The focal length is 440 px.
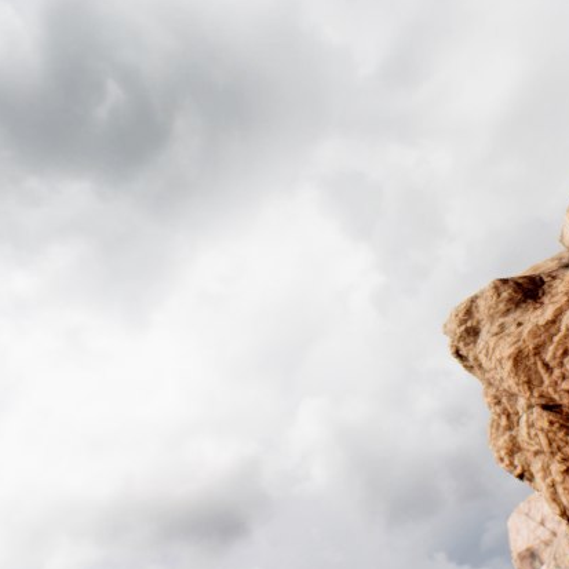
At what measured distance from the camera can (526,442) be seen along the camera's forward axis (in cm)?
2801

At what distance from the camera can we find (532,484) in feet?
94.6

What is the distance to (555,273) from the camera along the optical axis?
36385 mm

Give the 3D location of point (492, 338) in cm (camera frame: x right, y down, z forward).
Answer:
(1624, 388, 3329)

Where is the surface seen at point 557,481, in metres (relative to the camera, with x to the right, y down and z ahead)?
(15.67, 10.85, 25.20)

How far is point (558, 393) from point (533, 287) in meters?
15.2

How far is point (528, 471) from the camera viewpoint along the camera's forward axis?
2881 centimetres

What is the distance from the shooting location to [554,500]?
26.0 meters

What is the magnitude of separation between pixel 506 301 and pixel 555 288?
3.73 m

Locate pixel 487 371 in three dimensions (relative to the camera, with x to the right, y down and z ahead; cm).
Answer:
(1604, 644, 3390)

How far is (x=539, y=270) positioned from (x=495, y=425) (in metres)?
16.3

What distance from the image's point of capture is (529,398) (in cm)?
2512

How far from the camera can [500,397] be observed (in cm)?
3101

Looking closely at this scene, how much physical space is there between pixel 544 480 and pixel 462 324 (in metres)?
15.7

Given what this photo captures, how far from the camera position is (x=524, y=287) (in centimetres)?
3676

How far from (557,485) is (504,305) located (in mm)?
15551

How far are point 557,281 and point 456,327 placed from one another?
8891mm

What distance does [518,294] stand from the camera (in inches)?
1444
